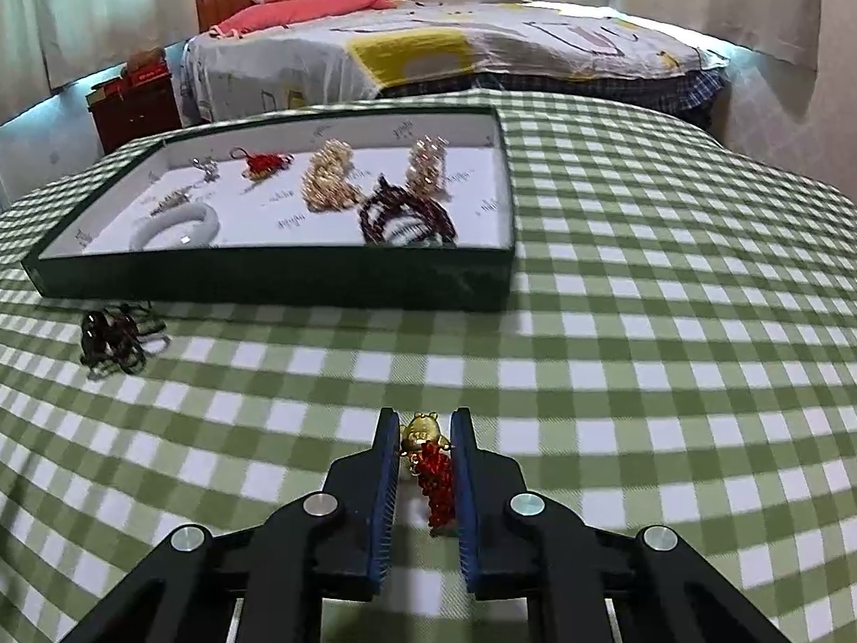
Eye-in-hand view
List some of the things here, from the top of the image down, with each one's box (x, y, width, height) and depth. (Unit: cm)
brown wooden nightstand: [89, 76, 93, 78]; 164.9 cm
silver jewelry: [406, 136, 42, 61]; 27.1 cm
red string bracelet: [232, 147, 61, 36]; 31.4 cm
dark brown bead bracelet: [360, 176, 96, 68]; 25.3 cm
white bangle: [129, 202, 91, 50]; 25.1 cm
red string bracelet: [413, 441, 42, 91]; 11.9 cm

